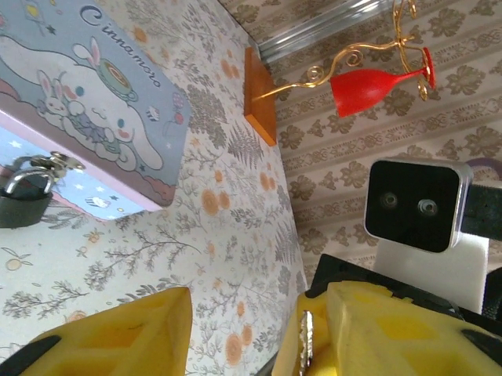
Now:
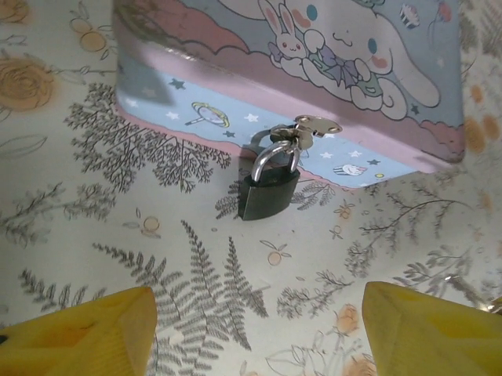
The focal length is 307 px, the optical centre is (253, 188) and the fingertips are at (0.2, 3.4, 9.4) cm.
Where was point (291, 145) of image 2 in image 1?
[46, 171]
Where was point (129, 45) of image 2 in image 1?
out of view
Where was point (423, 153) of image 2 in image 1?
[141, 195]
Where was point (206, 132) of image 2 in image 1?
out of view
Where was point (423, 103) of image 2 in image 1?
[150, 165]
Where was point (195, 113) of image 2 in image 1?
out of view
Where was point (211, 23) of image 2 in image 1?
out of view
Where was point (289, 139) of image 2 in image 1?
[46, 167]
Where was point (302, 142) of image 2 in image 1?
[57, 171]
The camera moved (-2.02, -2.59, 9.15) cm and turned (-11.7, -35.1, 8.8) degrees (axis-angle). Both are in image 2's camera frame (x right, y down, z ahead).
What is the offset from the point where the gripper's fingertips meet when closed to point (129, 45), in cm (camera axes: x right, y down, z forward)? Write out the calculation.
Match in image 1: out of view, so can't triangulate
Estimated depth ≈ 10.0 cm
Right of the camera = (x − centre x) × depth ÷ focal length = (129 − 253) × 10.0 ÷ 307 = -4.0 cm
Down from the camera = (y − centre y) × depth ÷ focal length = (45 − 188) × 10.0 ÷ 307 = -4.7 cm
Offset = (right, down, depth) − fingertips = (-4.0, -4.7, 10.0) − (0.2, 3.4, 9.4) = (-4.2, -8.1, 0.6) cm
Between the fingers? no
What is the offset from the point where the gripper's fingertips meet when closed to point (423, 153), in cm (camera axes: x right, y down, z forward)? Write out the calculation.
Match in image 1: (141, 195)
Lens distortion: small
With the camera's turn undone = (141, 195) rotated by (11.7, 35.1, -8.8) degrees = (333, 133)
Parallax in x = 333 − 423 = -90 px
Pixels from centre = 333 − 253 = 80 px
Depth = (focal length × move right − pixels from centre × move ahead) ÷ parallax = (307 × (-2.02) − 80 × 9.15) ÷ (-90) = (-620.14 − 732) ÷ (-90) = -1352.14 ÷ (-90) = 15.0 cm
Right of the camera = (x − centre x) × depth ÷ focal length = (423 − 253) × 15.0 ÷ 307 = 8.3 cm
Down from the camera = (y − centre y) × depth ÷ focal length = (153 − 188) × 15.0 ÷ 307 = -1.7 cm
Offset = (right, down, depth) − fingertips = (8.3, -1.7, 15.0) − (0.2, 3.4, 9.4) = (8.1, -5.1, 5.6) cm
Between the fingers? no
